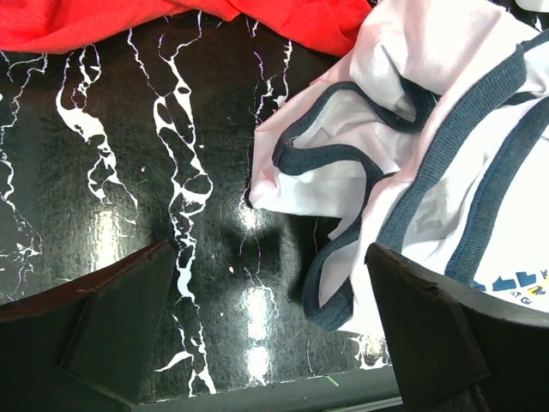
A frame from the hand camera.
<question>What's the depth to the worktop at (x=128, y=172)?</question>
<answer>8.1 inches</answer>
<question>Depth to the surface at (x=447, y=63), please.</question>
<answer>6.4 inches</answer>
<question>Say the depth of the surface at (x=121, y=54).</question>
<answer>8.1 inches</answer>
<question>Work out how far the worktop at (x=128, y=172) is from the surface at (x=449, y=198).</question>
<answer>7.5 inches</answer>
